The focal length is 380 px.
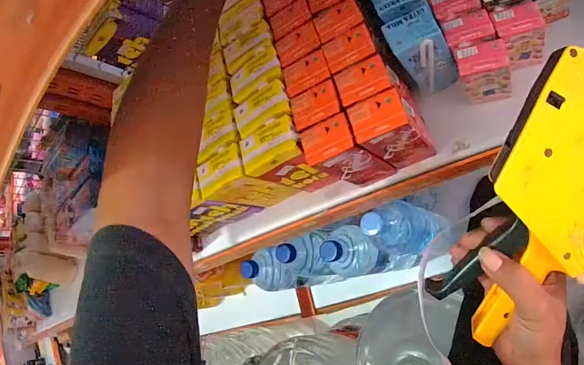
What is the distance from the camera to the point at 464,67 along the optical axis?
0.317 metres

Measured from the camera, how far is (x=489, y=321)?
0.238 metres

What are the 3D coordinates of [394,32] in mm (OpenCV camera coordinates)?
(89, -142, 324)

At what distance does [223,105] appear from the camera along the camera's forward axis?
425 millimetres

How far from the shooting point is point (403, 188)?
17.46 inches

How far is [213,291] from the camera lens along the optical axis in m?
0.917

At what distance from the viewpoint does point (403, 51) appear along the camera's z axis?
0.320m

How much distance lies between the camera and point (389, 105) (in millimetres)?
317

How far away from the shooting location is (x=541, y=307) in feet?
0.670

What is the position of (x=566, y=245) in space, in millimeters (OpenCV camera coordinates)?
(178, 37, 197)

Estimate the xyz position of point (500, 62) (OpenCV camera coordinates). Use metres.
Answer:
(0.183, -0.117, 0.296)

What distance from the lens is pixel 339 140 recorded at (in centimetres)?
34.1
